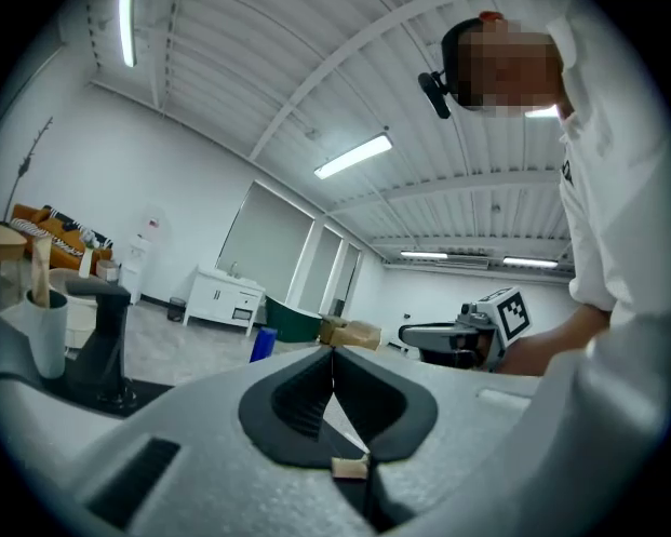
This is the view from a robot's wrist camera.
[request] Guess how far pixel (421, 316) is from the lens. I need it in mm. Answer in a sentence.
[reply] The depth of pixel (421, 316) is 4468 mm.
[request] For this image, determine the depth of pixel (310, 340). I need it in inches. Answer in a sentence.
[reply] From the viewpoint of this photo, pixel (310, 340) is 123.1 in away.
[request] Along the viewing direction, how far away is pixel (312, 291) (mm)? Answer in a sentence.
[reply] From the lens, pixel (312, 291) is about 3921 mm away.
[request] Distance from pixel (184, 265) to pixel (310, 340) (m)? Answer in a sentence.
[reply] The distance from pixel (310, 340) to pixel (184, 265) is 2.661 m.
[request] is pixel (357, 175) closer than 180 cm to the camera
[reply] no
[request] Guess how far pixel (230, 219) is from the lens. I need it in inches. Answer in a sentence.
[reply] The range from the camera to pixel (230, 219) is 96.9 in.
